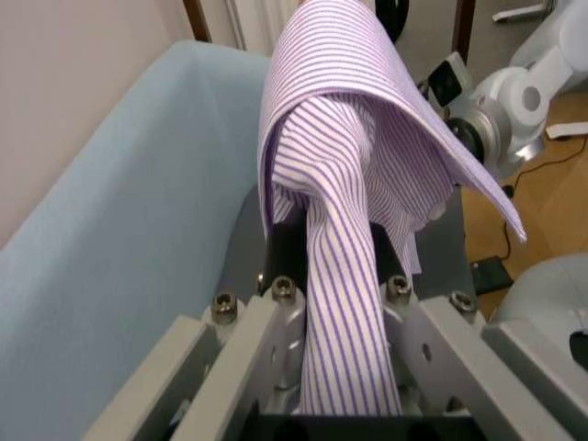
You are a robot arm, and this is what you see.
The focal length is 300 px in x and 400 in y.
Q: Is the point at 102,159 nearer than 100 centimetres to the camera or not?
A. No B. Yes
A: B.
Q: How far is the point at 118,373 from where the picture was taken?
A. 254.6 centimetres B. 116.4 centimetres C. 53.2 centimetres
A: C.
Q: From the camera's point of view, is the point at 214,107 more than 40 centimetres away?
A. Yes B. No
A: A.
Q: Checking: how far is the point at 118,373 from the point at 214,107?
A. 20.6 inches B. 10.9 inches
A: A.
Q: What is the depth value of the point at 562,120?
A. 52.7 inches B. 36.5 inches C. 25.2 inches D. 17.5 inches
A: A.
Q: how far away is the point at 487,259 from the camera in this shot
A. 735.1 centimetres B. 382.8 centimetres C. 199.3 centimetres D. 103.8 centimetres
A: D.
